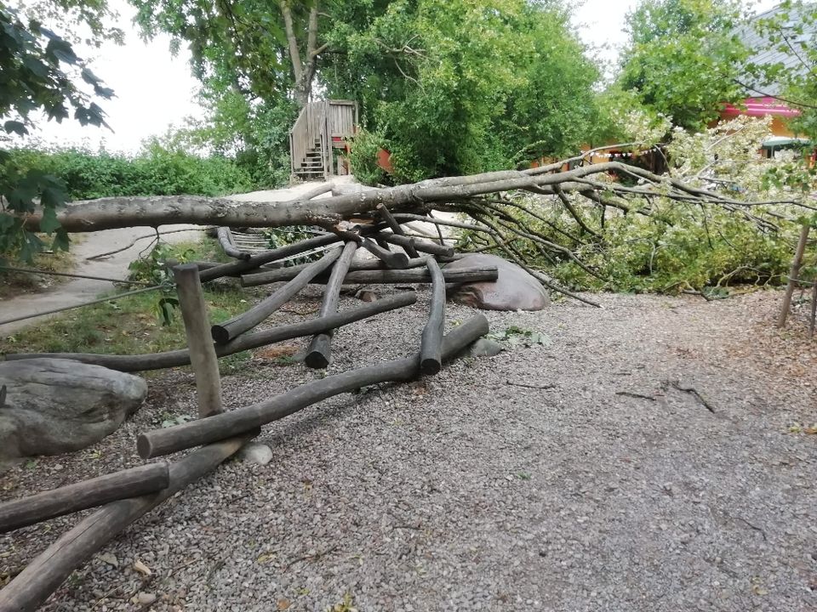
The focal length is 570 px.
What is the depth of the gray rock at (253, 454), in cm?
338.3
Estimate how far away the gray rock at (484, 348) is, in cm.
520.3
